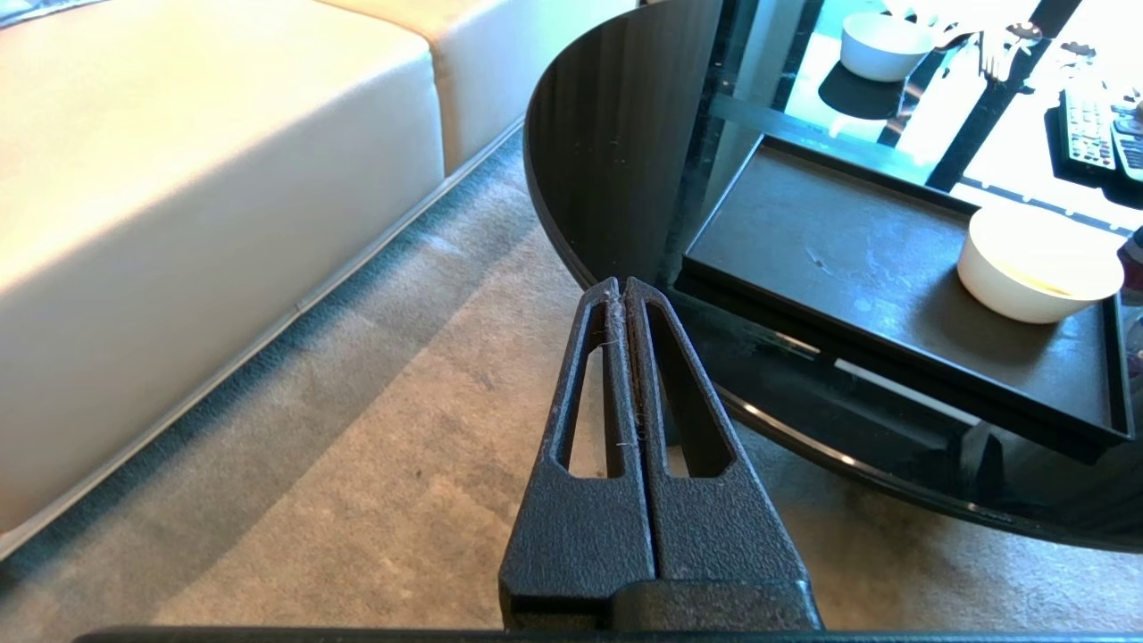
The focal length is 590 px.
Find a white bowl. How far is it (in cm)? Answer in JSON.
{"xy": [887, 43], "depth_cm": 83.4}
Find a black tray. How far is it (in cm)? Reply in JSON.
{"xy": [823, 253], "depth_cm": 55.0}
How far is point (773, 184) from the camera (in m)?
0.615
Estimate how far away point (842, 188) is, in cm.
61.7
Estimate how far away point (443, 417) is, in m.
0.935
